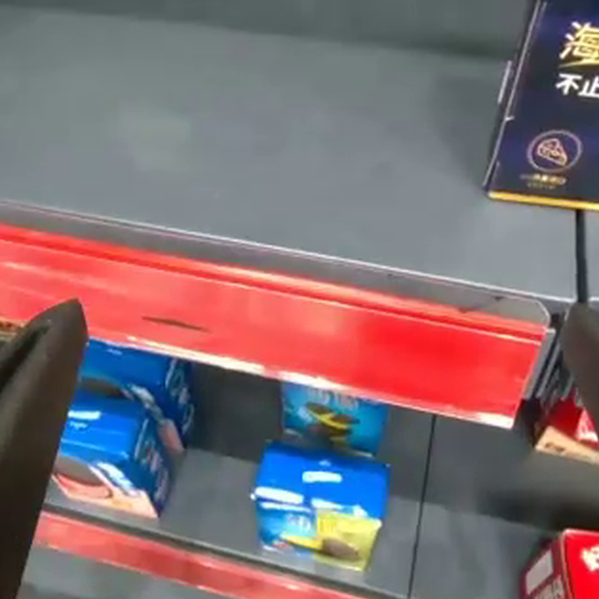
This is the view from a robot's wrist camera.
### Swinging the camera to the right, is the red carton at x=588, y=588 lost from view later or earlier than the middle of the current shot?
Later.

### Should the operator aim the camera further right or left to frame the red carton at x=588, y=588 in the middle?
Right.

